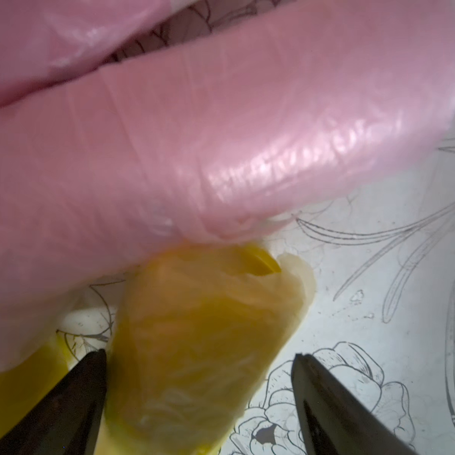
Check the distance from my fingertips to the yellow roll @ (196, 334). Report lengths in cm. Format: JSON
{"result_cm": 3.7}
